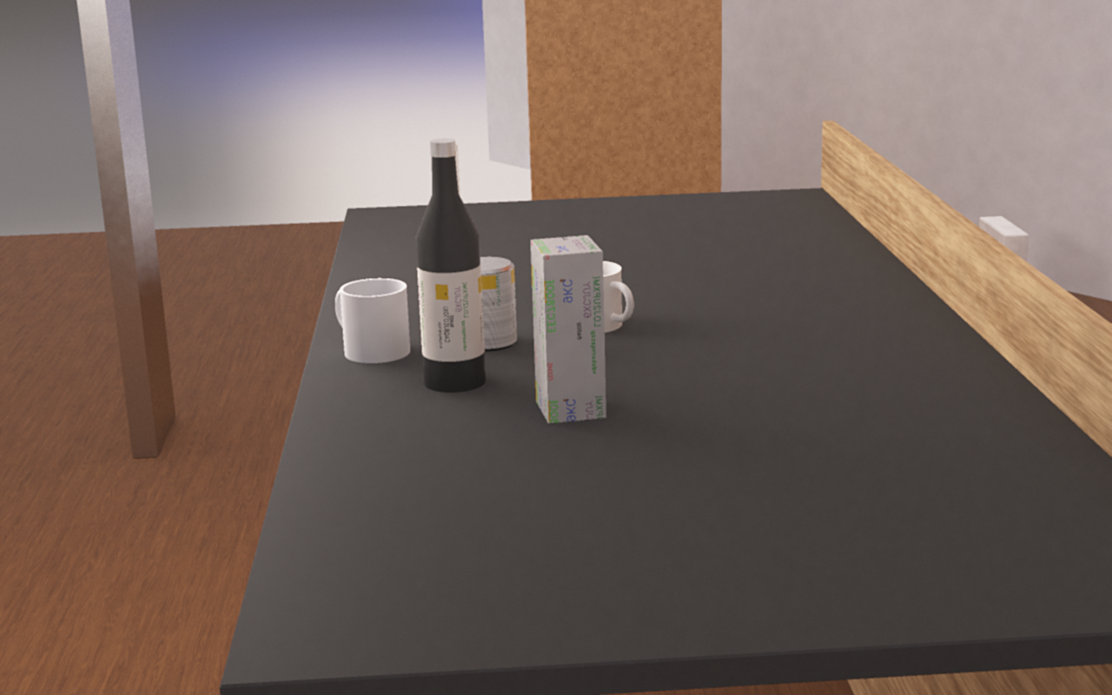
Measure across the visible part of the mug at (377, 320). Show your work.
Physical size ~ 8.7 cm
Endpoints: (340, 323), (407, 318)
Apparent size = sqrt((407 - 340)**2 + (323 - 318)**2) = 67 px
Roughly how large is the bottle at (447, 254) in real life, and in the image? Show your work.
Physical size ~ 30.6 cm
Endpoints: (442, 138), (455, 392)
Apparent size = sqrt((455 - 442)**2 + (392 - 138)**2) = 254 px
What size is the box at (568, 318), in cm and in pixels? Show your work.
Physical size ~ 21.0 cm
Endpoints: (566, 237), (572, 421)
Apparent size = sqrt((572 - 566)**2 + (421 - 237)**2) = 184 px
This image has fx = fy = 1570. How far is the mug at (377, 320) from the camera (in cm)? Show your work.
Depth = focal length * physical size / apparent size = 1570 * 8.7 / 67 = 203.9 cm
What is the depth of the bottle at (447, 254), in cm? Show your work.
Depth = focal length * physical size / apparent size = 1570 * 30.6 / 254 = 189.1 cm
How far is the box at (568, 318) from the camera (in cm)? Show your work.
Depth = focal length * physical size / apparent size = 1570 * 21.0 / 184 = 179.2 cm
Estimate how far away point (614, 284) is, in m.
2.088
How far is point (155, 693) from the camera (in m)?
2.931
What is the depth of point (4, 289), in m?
5.658
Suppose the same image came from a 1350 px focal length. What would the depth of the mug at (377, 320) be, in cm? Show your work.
Depth = focal length * physical size / apparent size = 1350 * 8.7 / 67 = 175.3 cm
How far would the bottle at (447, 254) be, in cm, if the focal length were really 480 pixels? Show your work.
Depth = focal length * physical size / apparent size = 480 * 30.6 / 254 = 57.8 cm
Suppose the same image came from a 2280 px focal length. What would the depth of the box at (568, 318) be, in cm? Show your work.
Depth = focal length * physical size / apparent size = 2280 * 21.0 / 184 = 260.2 cm
